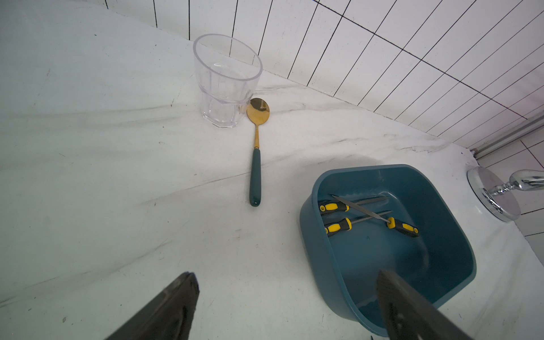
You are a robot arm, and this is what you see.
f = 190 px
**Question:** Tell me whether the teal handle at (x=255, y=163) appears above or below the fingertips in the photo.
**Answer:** The teal handle at (x=255, y=163) appears above the fingertips in the photo.

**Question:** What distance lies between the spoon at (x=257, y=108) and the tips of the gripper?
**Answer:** 10.6 inches, roughly.

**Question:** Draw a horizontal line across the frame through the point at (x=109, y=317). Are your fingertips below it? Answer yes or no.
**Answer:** No.

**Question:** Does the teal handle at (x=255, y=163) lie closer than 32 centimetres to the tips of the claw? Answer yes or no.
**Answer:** yes

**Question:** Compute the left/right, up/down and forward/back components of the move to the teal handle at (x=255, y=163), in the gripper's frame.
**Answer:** The gripper should go 1.4 inches left, 1.0 inches down and 7.3 inches forward.

